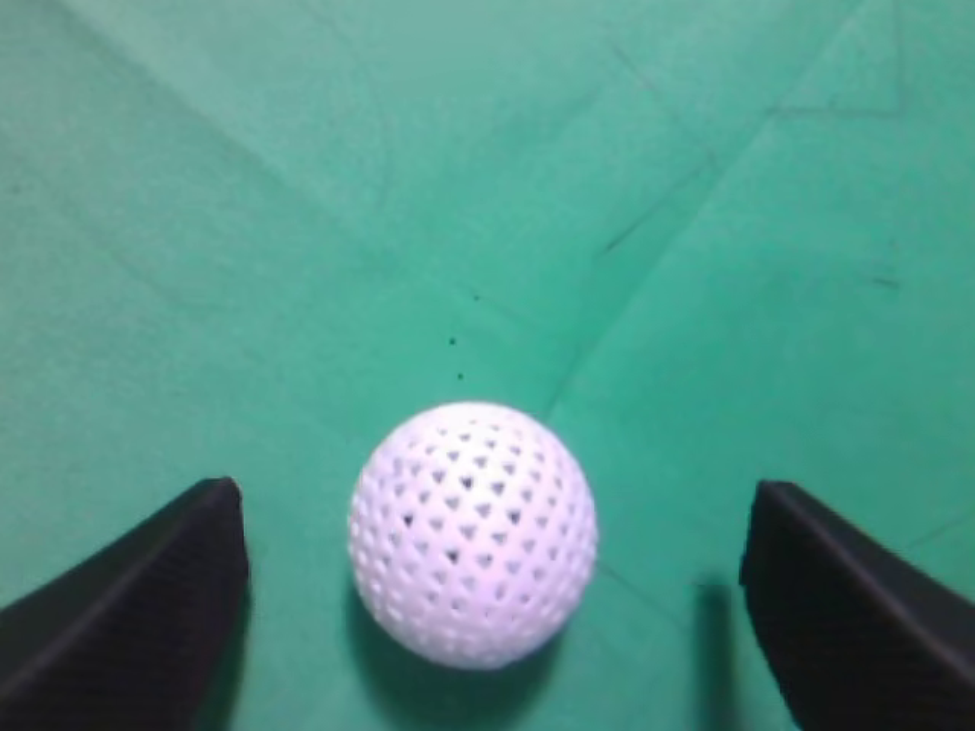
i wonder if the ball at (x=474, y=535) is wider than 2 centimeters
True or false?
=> true
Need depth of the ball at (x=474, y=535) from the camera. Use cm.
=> 10.7 centimeters
